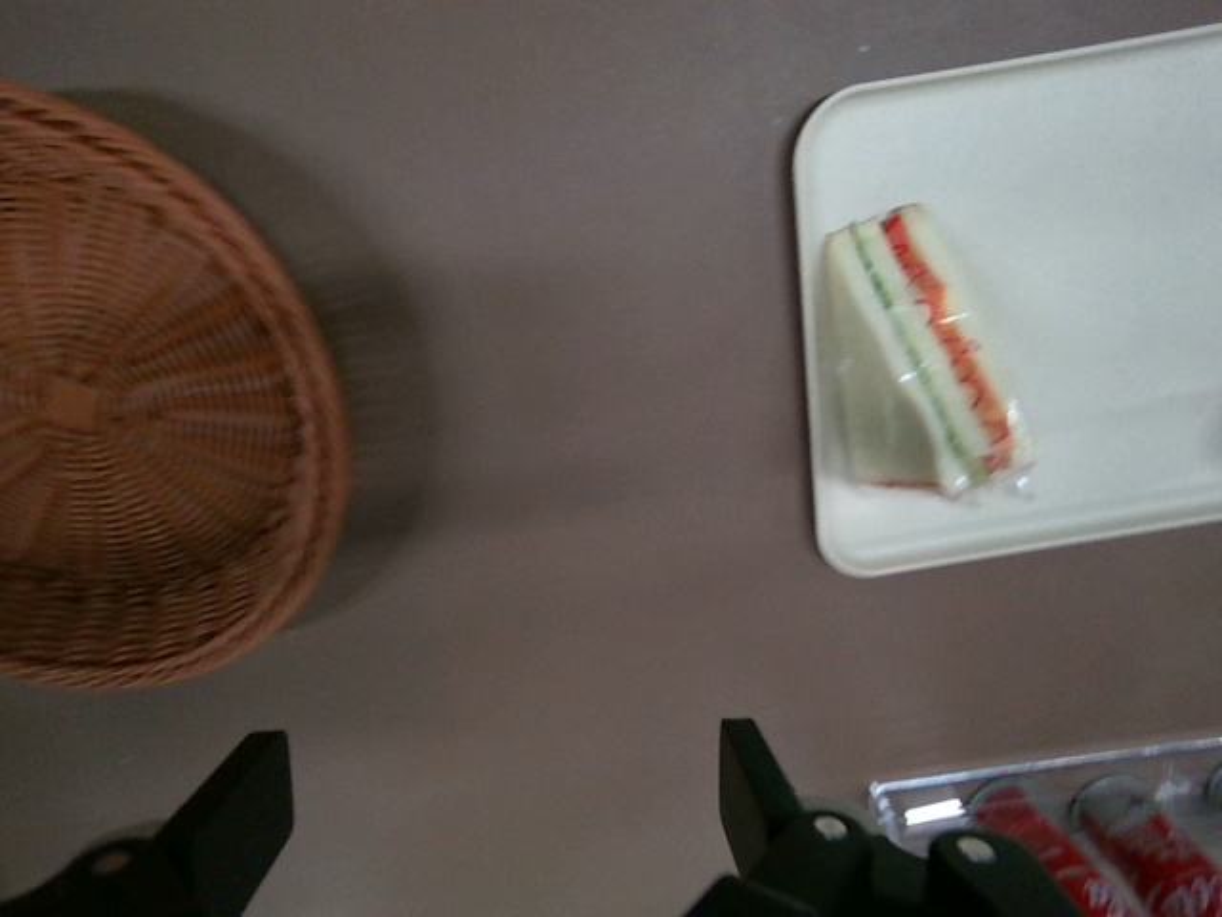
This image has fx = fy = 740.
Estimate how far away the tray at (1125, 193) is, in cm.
41.0
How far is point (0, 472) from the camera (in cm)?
38.9
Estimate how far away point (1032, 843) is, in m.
0.47
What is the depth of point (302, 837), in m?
0.51
